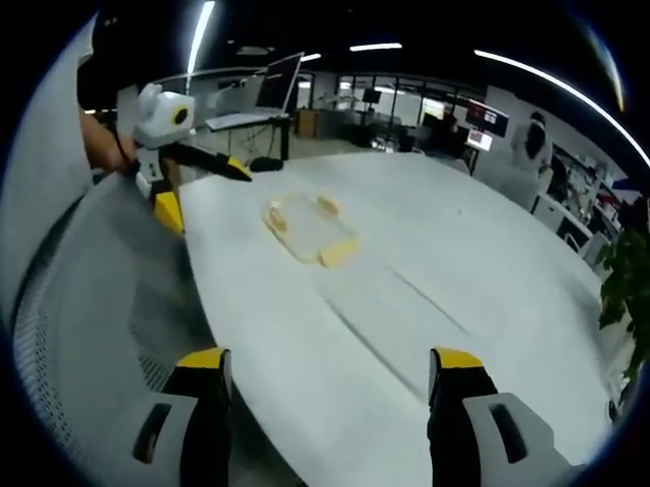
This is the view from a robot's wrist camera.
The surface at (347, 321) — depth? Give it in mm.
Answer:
Roughly 225 mm.
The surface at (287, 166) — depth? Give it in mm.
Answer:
Roughly 615 mm.
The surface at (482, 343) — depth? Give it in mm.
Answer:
Roughly 199 mm.
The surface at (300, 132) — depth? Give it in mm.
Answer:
Roughly 4140 mm.
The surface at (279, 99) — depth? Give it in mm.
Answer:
Roughly 607 mm.
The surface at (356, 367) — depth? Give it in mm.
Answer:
Roughly 182 mm.
